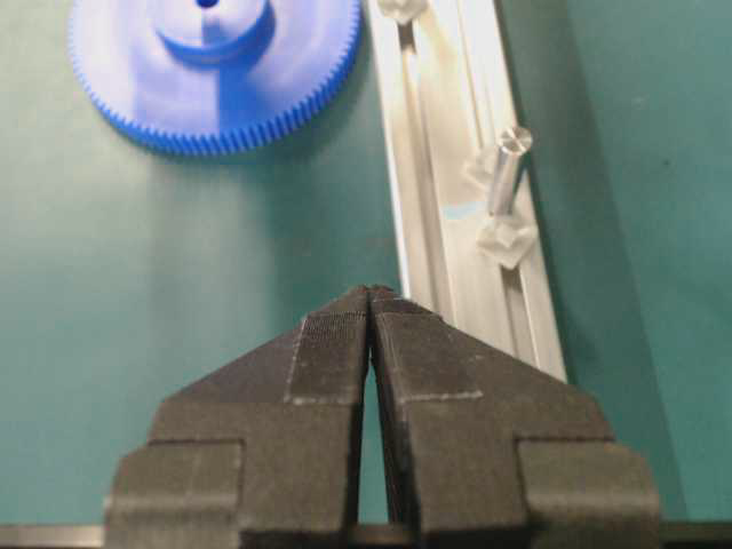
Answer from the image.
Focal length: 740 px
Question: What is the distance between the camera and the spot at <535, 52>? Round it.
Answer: Somewhere near 37 cm.

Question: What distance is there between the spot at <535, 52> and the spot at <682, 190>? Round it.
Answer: I'd say 10 cm.

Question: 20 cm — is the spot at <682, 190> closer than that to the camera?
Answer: No.

